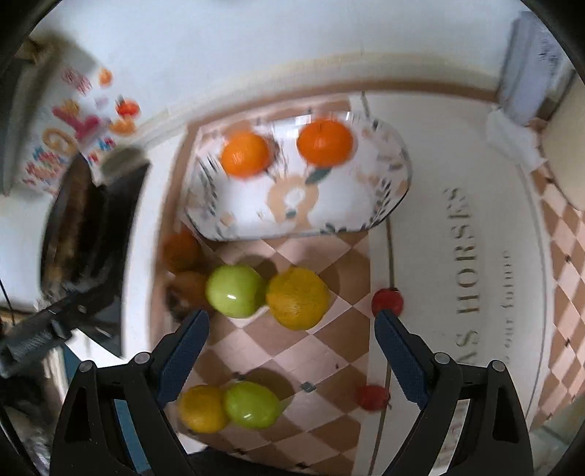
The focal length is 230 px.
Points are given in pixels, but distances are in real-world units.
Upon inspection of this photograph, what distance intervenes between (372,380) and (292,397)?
0.284 feet

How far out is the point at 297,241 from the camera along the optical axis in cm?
24.9

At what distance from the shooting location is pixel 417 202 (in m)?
0.217

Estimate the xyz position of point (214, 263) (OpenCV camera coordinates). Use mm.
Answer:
(-97, 18, 274)

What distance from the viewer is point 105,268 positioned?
350 mm

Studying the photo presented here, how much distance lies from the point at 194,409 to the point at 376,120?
0.383m

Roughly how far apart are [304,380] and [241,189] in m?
0.239

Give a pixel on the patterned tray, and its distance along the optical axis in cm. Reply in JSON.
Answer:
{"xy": [388, 205], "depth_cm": 20.3}

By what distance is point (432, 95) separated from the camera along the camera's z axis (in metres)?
0.239

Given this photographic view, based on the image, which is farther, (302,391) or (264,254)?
(264,254)

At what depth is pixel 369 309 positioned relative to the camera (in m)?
0.209

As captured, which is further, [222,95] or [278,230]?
[222,95]

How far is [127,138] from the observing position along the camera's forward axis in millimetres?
387

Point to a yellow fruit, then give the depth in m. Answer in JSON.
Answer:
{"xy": [298, 297], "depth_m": 0.183}

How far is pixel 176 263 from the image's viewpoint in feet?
0.786

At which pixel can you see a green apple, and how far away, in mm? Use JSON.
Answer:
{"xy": [235, 291], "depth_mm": 204}

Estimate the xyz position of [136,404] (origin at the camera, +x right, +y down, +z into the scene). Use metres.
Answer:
(-0.047, 0.047, 0.043)

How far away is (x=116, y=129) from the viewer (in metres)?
0.348

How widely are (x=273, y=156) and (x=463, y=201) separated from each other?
24.3 cm

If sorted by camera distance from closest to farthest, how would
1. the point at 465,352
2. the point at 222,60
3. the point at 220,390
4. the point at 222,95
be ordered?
the point at 465,352, the point at 220,390, the point at 222,60, the point at 222,95
